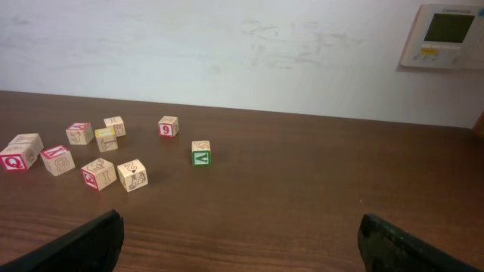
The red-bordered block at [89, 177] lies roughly 32.2 cm from the fingertips.
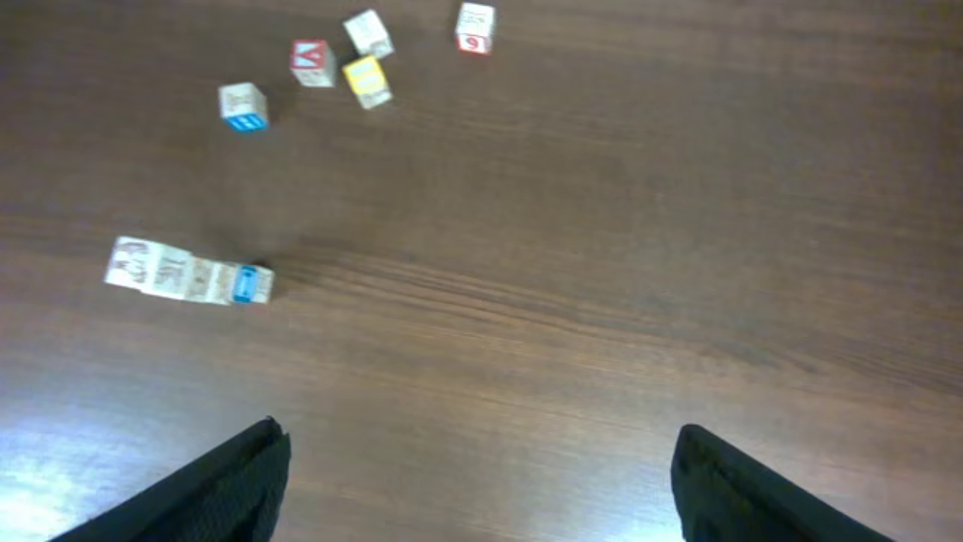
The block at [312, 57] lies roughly 44.9 cm from the fingertips.
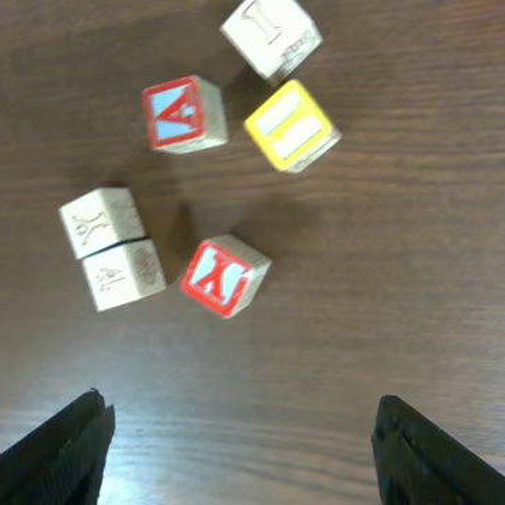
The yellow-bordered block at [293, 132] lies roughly 14.2 cm from the fingertips.
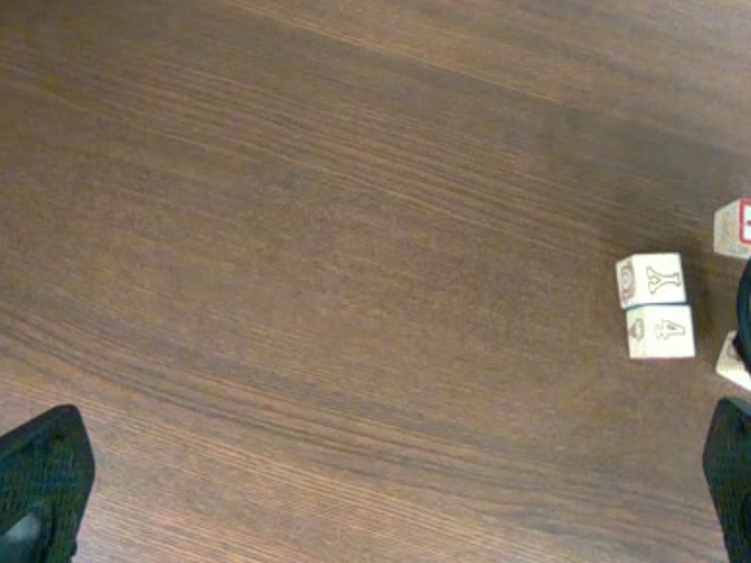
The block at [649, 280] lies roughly 32.6 cm from the fingertips.
